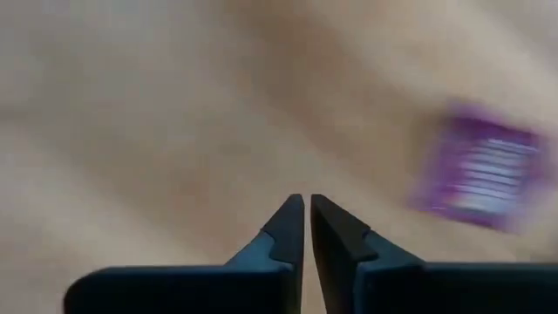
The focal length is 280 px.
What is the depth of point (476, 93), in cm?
16.7
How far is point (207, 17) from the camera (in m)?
0.156
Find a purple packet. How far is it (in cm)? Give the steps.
Location: (485, 169)
Opposite edges: (464, 221), (505, 126)
Size in the image = sqrt((505 - 464)^2 + (221 - 126)^2) = 103 px
Physical size: about 6.4 cm
Depth = focal length * physical size / size in the image = 280 * 6.4 / 103 = 17.4 cm
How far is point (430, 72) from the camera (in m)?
0.165
